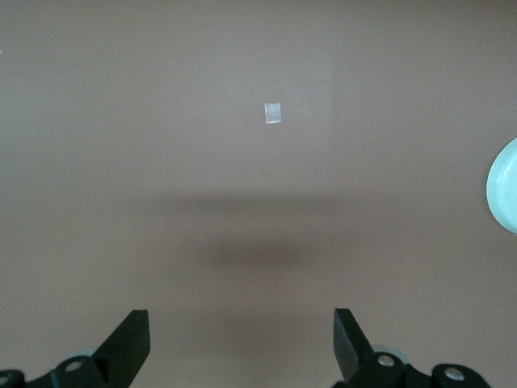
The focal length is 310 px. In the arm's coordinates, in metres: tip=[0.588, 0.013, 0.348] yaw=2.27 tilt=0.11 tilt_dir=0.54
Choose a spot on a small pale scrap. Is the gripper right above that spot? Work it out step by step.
Small pale scrap: pixel (273, 115)
Where the gripper would land: (258, 192)
Gap right in the image ≈ 0.026 m
Gap up in the image ≈ 0.122 m
Image right, in the arm's axes = (cos(yaw), sin(yaw)) = (cos(2.27), sin(2.27)) = (-0.644, 0.765)
Image up, in the arm's axes = (-sin(yaw), cos(yaw)) = (-0.765, -0.644)
Move = gap right × image right + gap up × image up = 0.026 × (-0.644, 0.765) + 0.122 × (-0.765, -0.644) = (-0.110, -0.059) m
New position = tip + move = (0.588, 0.013) + (-0.110, -0.059) = (0.478, -0.046) m
Length of the move = √((-0.110)² + (-0.059)²) = 0.125 m
Lined up (within 0.02 m)? 0.125 ≥ 0.02, so no
